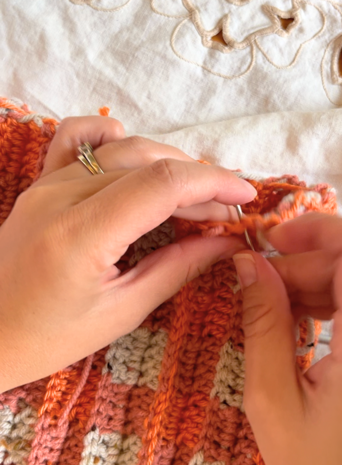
Q1. How far apart are the spot at (271, 125) and the silver ring at (89, 158) in real space, point to point? In mm, please.
A1. 122

Q2. Tell me the distance from the camera to the silver ring at (89, 158). In mm, please.
A2. 307

Q3. Please report the distance between the lens and the spot at (190, 50). In mm, please.
A3. 393

Q4. Depth reading at the spot at (304, 292)? In mm, please.
A4. 302

Q5. From the viewpoint of this shot, is the spot at (271, 125) under 200 mm away?
A5. no

Q6. what depth is the spot at (136, 106) at
In mm, please.
A6. 395

